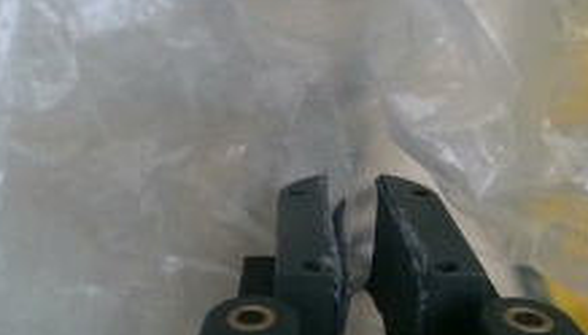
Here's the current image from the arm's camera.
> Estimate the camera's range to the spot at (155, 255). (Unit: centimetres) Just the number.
11.8
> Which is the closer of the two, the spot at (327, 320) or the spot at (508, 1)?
spot at (327, 320)
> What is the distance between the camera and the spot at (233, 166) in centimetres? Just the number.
12.4
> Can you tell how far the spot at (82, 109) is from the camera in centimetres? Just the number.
12.6
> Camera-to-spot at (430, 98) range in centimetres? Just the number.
13.1
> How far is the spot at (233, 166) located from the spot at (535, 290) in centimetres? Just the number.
6.5
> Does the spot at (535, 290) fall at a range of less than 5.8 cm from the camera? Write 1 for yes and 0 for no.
0
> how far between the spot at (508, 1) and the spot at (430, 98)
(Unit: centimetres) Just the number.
3.1
